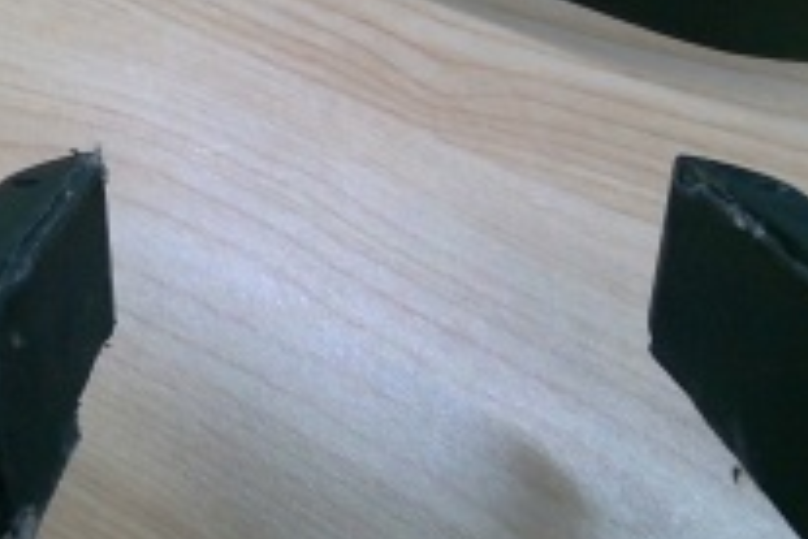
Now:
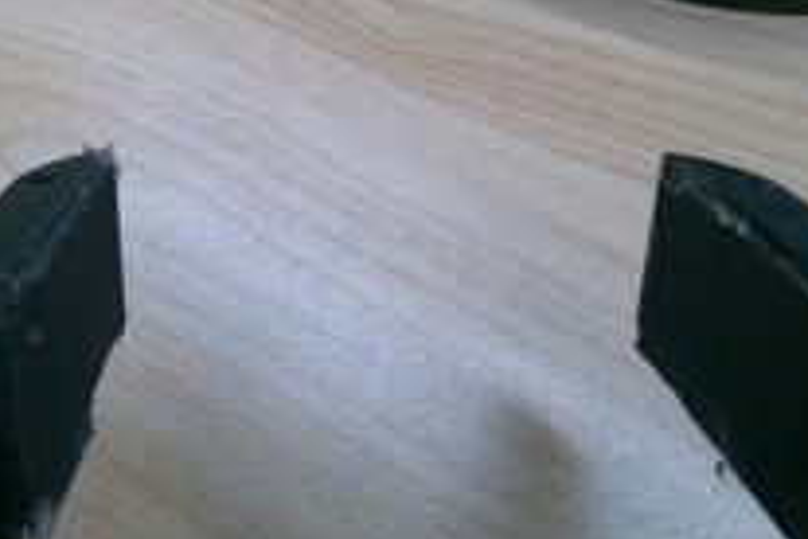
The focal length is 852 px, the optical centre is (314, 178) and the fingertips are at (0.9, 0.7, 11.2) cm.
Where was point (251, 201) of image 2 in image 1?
[306, 262]
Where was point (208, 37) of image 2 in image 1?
[258, 96]
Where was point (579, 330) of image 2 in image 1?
[633, 388]
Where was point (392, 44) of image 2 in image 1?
[440, 101]
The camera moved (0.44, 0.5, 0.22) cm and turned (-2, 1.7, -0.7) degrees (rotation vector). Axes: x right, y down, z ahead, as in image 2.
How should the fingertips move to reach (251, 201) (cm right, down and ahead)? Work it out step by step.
Same point in image 1: (306, 262)
Lens distortion: small
Without the rotation = (306, 262) rotated by (2, -1.7, 0.7) degrees = (280, 232)
Shift in y = 232 - 201 = 31 px
Pixels from centre = 232 - 178 = 54 px
Depth = (focal length * move down - pixels from centre * move ahead) / shift = (852 * 0.5 - 54 * 0.22) / 31 = (426 - 11.88) / 31 = 414.12 / 31 = 13.4 cm
Right of the camera = (x - centre x) * depth / focal length = (251 - 314) * 13.4 / 852 = -1.0 cm
Down from the camera = (y - centre y) * depth / focal length = (201 - 178) * 13.4 / 852 = 0.4 cm
Offset = (right, down, depth) - fingertips = (-1.0, 0.4, 13.4) - (0.9, 0.7, 11.2) = (-1.9, -0.3, 2.2) cm
Would closing now pinch that exact spot? no
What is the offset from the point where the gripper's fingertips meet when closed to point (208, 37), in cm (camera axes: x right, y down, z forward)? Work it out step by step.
Same point in image 1: (258, 96)
Lens distortion: small
Without the rotation = (258, 96) rotated by (2, -1.7, 0.7) degrees = (233, 65)
Shift in y = 65 - 37 = 28 px
Pixels from centre = 65 - 178 = -113 px
Depth = (focal length * move down - pixels from centre * move ahead) / shift = (852 * 0.5 - (-113) * 0.22) / 28 = (426 - (-24.86)) / 28 = 450.86 / 28 = 16.1 cm
Right of the camera = (x - centre x) * depth / focal length = (208 - 314) * 16.1 / 852 = -2.0 cm
Down from the camera = (y - centre y) * depth / focal length = (37 - 178) * 16.1 / 852 = -2.7 cm
Offset = (right, down, depth) - fingertips = (-2.0, -2.7, 16.1) - (0.9, 0.7, 11.2) = (-2.9, -3.4, 4.9) cm
Would closing now pinch that exact spot? no
